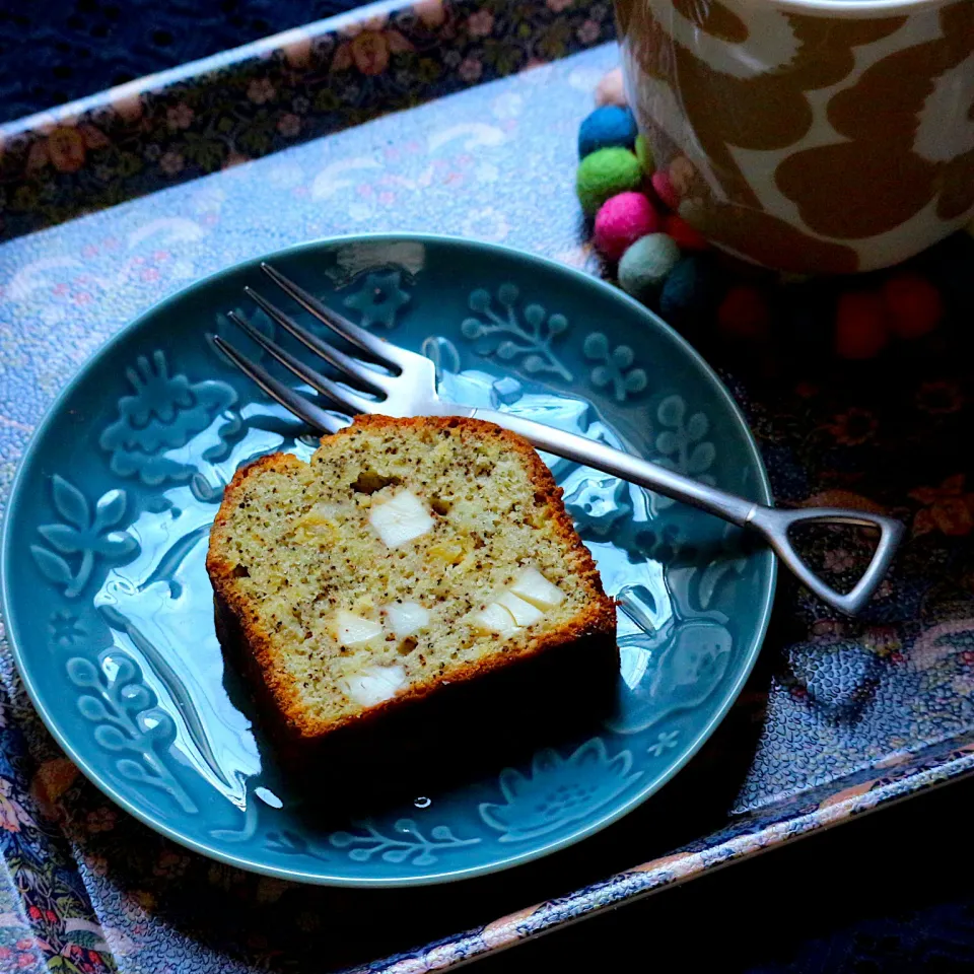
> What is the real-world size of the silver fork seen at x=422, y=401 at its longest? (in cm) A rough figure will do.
My estimate is 16 cm.
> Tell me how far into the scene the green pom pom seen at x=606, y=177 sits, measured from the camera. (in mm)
Its depth is about 473 mm.
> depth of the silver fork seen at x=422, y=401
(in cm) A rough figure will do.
The depth is 44 cm.
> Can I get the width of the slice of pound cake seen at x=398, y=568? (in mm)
I'd estimate 76 mm.
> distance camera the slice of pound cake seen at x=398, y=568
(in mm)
Looks like 409 mm.
